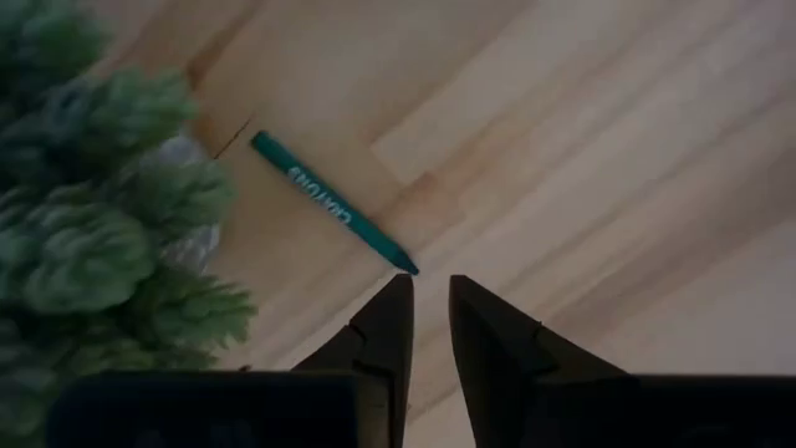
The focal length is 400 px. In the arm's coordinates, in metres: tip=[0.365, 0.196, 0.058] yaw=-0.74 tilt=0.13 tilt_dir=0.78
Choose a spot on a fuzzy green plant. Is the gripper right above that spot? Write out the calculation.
Fuzzy green plant: at (86, 237)
Where the gripper would land: (423, 237)
Offset right in the picture ≈ -0.065 m
Offset up in the picture ≈ 0.026 m
Picture right, in the arm's axes = (cos(yaw), sin(yaw)) = (cos(-0.74), sin(-0.74)) = (0.738, -0.674)
Picture up, in the arm's axes = (-sin(yaw), cos(yaw)) = (0.674, 0.738)
Move = offset right · picture right + offset up · picture up = -0.065 · (0.738, -0.674) + 0.026 · (0.674, 0.738) = (-0.030, 0.063) m
Target = tip + move = (0.365, 0.196) + (-0.030, 0.063) = (0.335, 0.259) m
Length of the move = √((-0.030)² + 0.063²) = 0.070 m
Lined up (within 0.02 m)? 0.070 ≥ 0.02, so no
